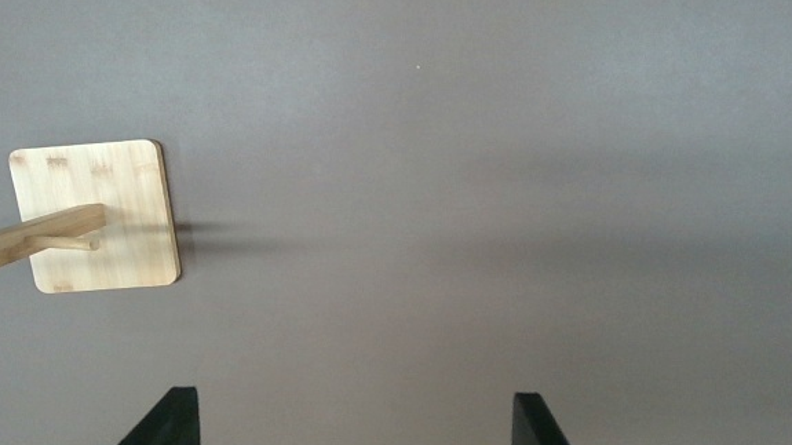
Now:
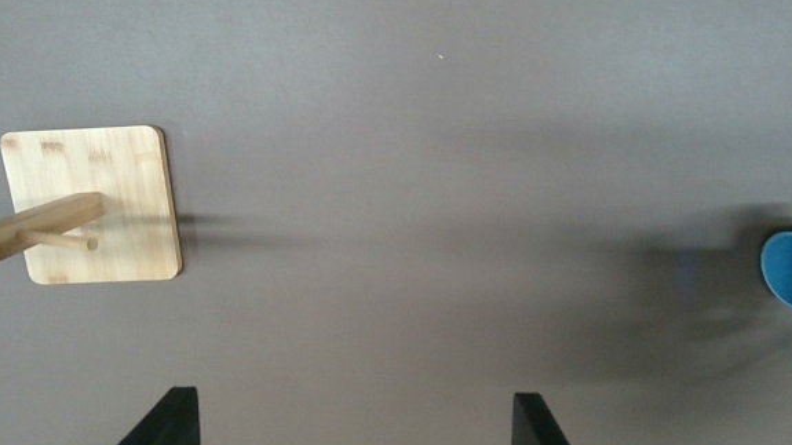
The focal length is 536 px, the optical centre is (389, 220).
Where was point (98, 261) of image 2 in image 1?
[100, 268]
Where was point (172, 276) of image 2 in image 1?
[171, 282]
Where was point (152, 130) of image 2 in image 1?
[150, 143]
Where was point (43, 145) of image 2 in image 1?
[49, 160]
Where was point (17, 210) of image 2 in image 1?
[24, 219]
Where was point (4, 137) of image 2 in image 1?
[13, 154]
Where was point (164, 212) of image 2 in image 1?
[163, 221]
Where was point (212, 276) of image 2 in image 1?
[209, 281]
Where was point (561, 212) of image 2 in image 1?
[539, 211]
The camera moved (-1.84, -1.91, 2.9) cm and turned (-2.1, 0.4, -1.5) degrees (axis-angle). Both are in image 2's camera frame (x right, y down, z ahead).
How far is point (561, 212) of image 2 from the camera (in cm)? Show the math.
In image 1: (539, 211)
Lens distortion: small
Without the rotation = (539, 211) rotated by (2.1, -0.4, 1.5) degrees = (536, 195)
Parallax in x = 536 - 561 = -25 px
Pixels from centre = 536 - 389 = 147 px
Depth = (focal length × move right - pixels from centre × move ahead) / parallax = (536 × (-1.84) - 147 × 2.9) / (-25) = (-986.24 - 426.3) / (-25) = -1412.54 / (-25) = 56.5 cm
